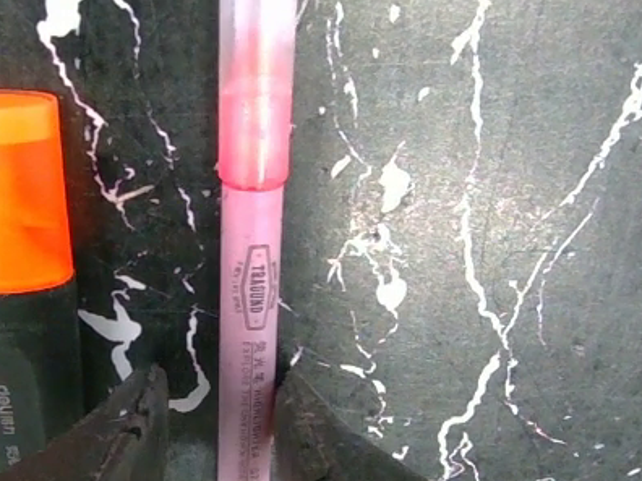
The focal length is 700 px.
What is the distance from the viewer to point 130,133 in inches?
4.97

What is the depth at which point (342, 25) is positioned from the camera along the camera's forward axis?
0.411 feet

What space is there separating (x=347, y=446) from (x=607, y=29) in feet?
0.282

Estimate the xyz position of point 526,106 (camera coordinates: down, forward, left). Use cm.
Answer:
(-2.4, 13.5, -3.6)

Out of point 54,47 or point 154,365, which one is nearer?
point 54,47

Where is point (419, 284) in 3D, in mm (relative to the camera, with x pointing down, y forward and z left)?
(9, 145, -19)

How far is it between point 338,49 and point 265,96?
0.017 m

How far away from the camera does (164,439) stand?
0.461 ft

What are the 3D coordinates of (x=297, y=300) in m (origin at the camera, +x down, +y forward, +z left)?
(0.012, 0.142, 0.005)

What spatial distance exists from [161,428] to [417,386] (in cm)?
5.6

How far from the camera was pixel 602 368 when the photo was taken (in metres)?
0.157

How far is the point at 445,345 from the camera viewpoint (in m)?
0.150

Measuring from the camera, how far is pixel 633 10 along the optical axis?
5.16 inches

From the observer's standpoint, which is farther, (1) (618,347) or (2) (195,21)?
(1) (618,347)

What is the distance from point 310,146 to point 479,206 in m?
0.035

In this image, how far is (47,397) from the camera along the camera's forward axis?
128mm

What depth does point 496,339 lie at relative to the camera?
151 mm

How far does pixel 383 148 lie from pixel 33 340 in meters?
0.073

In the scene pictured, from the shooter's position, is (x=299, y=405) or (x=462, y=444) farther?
(x=462, y=444)

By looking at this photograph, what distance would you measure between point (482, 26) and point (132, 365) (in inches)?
3.66

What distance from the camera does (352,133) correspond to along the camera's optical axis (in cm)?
13.2
